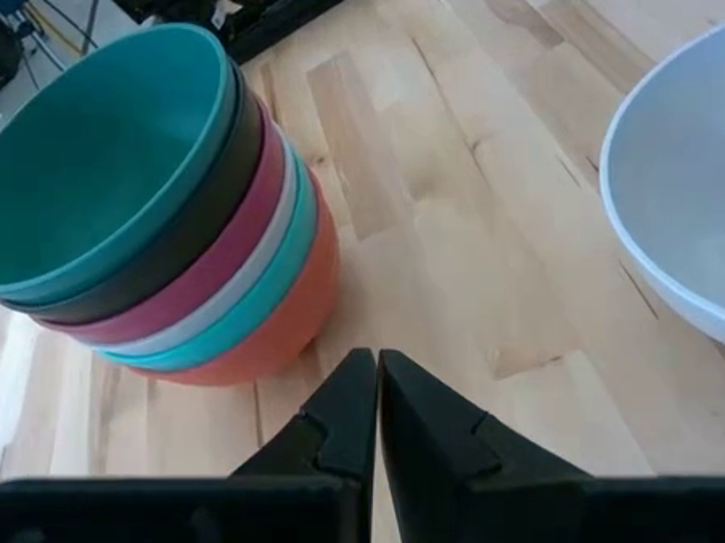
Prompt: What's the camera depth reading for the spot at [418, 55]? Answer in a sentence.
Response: Along the camera's viewing axis, the spot at [418, 55] is 41.7 centimetres out.

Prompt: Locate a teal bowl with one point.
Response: [90, 164]

